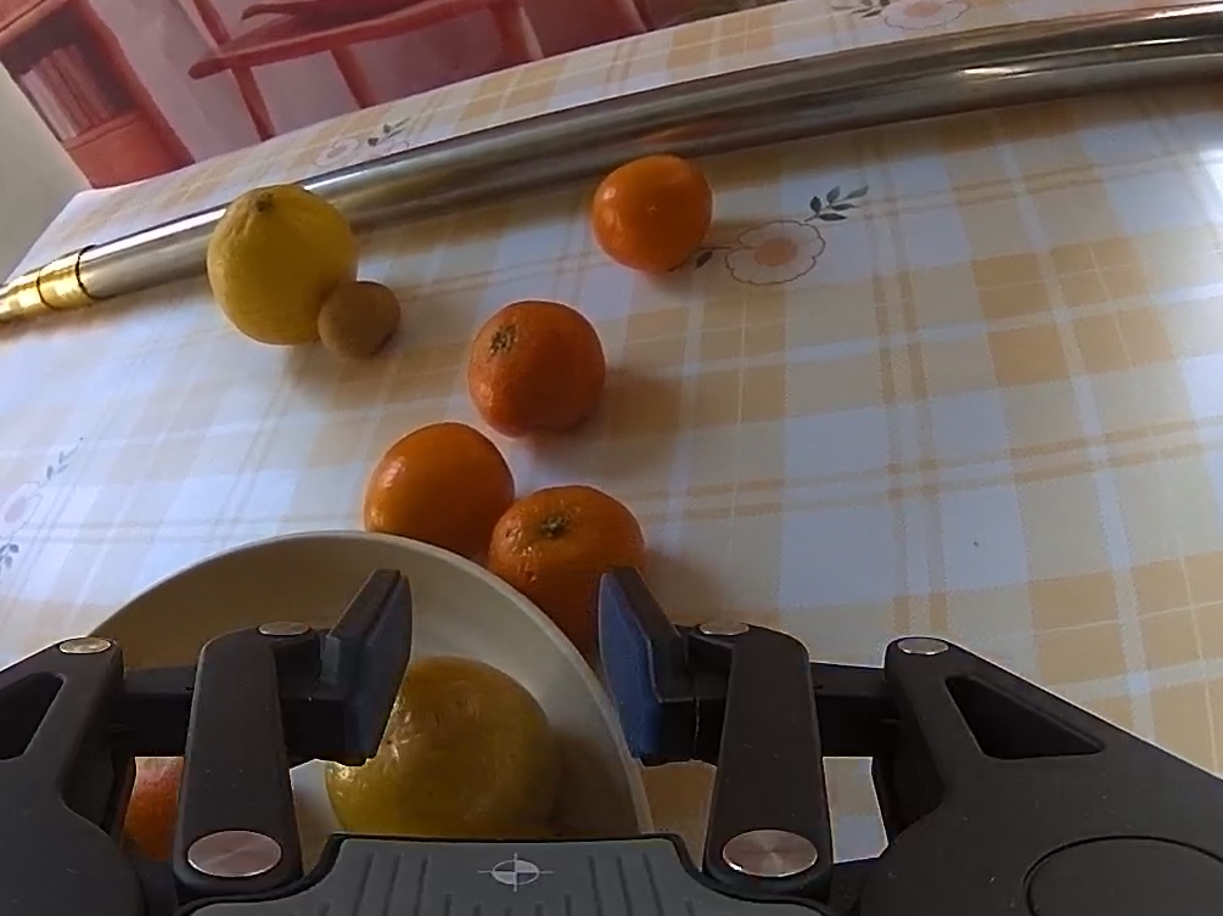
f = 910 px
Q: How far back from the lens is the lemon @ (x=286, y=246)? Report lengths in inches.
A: Estimated at 12.1 inches.
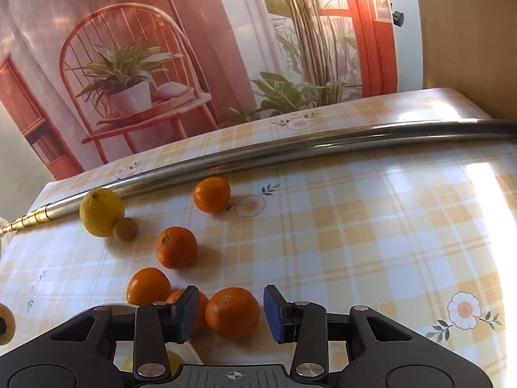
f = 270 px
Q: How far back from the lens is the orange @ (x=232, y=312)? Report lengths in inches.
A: Estimated at 6.7 inches.
